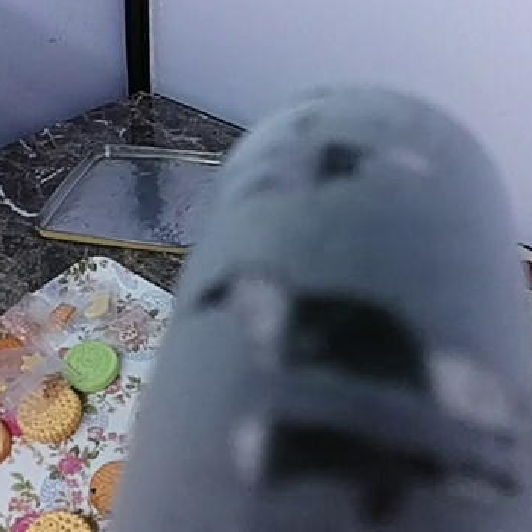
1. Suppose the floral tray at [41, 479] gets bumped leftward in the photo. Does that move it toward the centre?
no
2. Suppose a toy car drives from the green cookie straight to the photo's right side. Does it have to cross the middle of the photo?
yes
